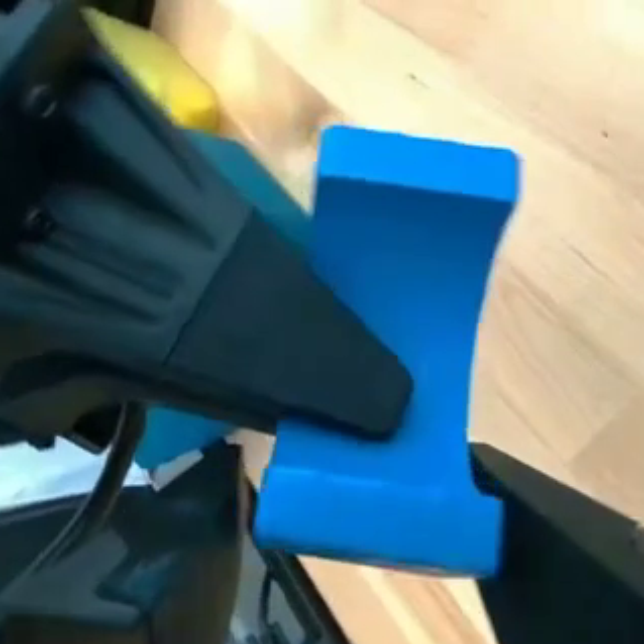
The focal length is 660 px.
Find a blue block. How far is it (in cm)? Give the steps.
Location: (396, 340)
Edge pixels: (373, 563), (434, 140)
Size in pixels = √((434 − 373)² + (563 − 140)²) = 427 px
Real size ≈ 6.0 cm
Distance = focal length × real size ÷ size in pixels = 660 × 6.0 ÷ 427 = 9.3 cm
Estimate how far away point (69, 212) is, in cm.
10.2
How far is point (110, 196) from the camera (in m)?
0.102
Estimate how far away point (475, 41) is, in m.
0.265
